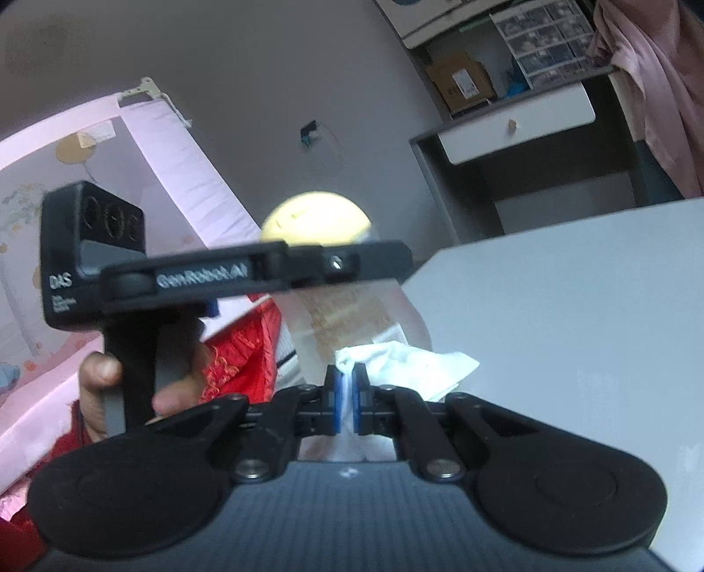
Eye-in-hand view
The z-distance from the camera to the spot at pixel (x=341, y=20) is 138.1 centimeters.
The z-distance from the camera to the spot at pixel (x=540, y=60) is 81.9 centimeters.
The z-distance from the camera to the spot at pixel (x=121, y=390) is 14.2 centimeters.
